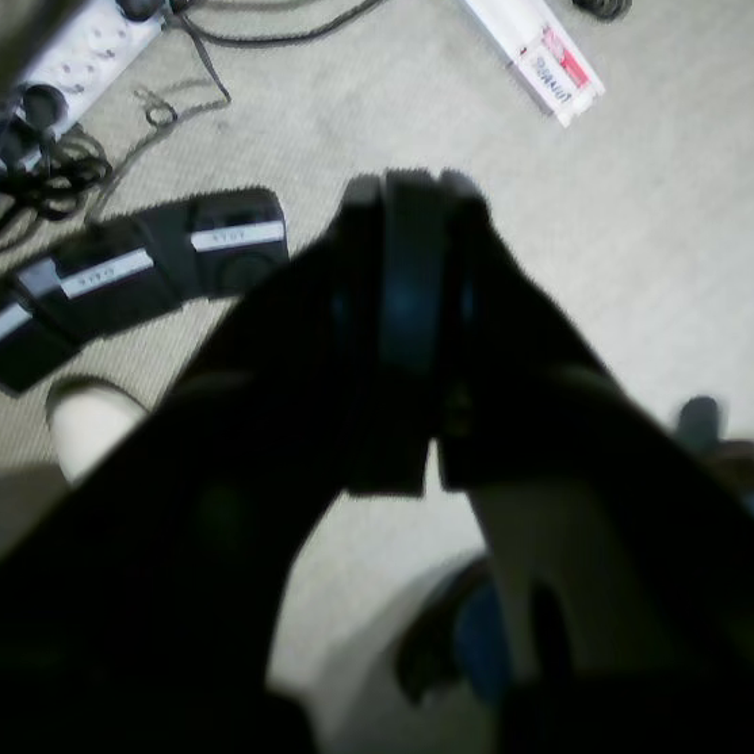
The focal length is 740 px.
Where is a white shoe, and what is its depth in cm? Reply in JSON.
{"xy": [94, 412], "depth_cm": 80.0}
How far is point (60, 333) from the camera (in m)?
0.726
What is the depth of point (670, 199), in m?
0.930
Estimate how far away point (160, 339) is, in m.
0.821
